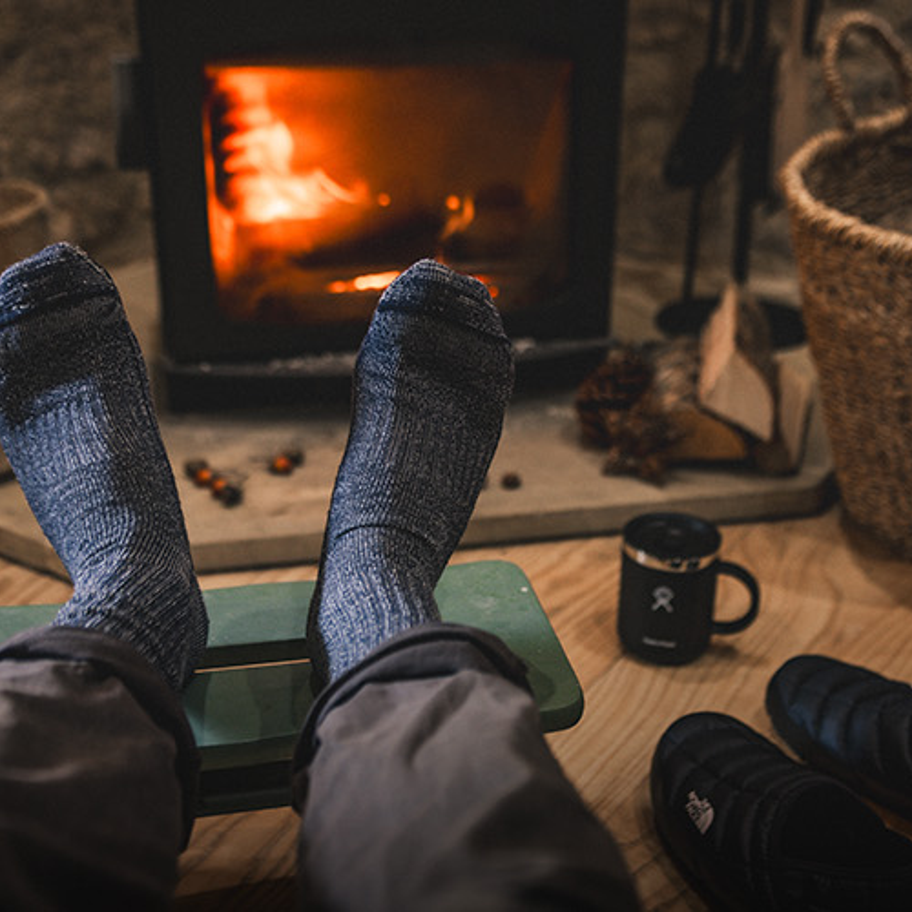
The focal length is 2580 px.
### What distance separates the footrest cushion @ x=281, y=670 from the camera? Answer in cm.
155.5 centimeters.

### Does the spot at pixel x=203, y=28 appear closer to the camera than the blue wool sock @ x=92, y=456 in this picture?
No

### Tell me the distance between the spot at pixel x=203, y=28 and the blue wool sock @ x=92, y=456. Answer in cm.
Around 60.8 centimeters.

